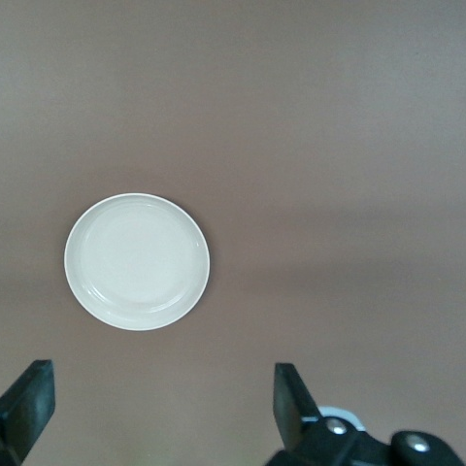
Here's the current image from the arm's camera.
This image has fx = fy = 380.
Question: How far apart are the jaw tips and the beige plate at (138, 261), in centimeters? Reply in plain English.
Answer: The separation between the fingertips and the beige plate measures 37.8 centimetres.

